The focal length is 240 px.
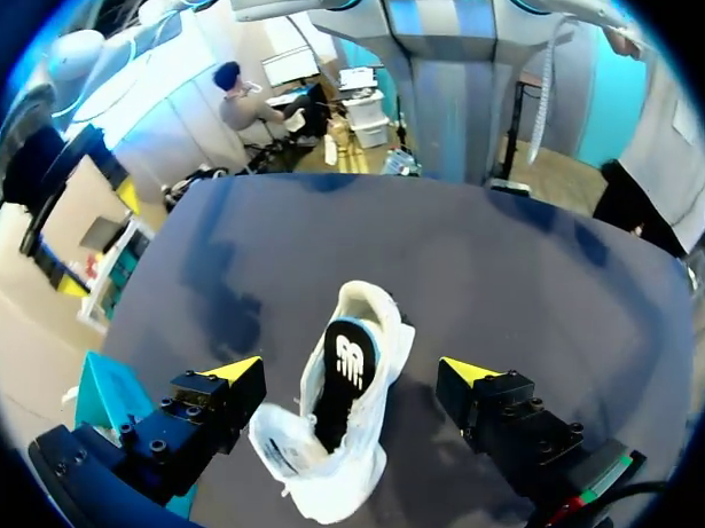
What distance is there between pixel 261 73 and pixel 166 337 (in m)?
2.58

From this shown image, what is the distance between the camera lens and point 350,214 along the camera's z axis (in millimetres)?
445

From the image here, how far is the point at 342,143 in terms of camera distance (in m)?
1.94

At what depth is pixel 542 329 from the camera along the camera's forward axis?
25.0 centimetres

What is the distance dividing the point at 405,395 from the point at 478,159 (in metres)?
0.72

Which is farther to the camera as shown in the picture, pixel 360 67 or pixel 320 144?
pixel 320 144

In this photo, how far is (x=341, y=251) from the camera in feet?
1.32

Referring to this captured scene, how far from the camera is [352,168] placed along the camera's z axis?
1.82m

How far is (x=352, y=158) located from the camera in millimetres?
1898

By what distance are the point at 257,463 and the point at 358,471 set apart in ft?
0.57

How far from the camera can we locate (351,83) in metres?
1.67

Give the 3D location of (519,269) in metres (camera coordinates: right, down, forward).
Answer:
(0.255, 0.007, 0.306)

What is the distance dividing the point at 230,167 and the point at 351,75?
1.37 metres

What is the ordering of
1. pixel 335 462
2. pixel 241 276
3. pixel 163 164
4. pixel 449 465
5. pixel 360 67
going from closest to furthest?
1. pixel 335 462
2. pixel 449 465
3. pixel 241 276
4. pixel 163 164
5. pixel 360 67

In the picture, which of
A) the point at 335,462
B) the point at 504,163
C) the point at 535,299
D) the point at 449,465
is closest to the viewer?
the point at 335,462

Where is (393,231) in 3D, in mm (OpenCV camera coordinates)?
(69, -54, 399)

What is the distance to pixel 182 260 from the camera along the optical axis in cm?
52.2

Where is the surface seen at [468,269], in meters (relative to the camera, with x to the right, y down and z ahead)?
(0.171, 0.008, 0.330)

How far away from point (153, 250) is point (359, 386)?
0.80 m

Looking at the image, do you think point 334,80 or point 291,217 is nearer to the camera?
point 291,217

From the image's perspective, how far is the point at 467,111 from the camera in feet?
1.67

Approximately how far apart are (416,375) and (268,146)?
2224 millimetres

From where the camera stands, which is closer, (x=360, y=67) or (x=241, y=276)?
(x=241, y=276)
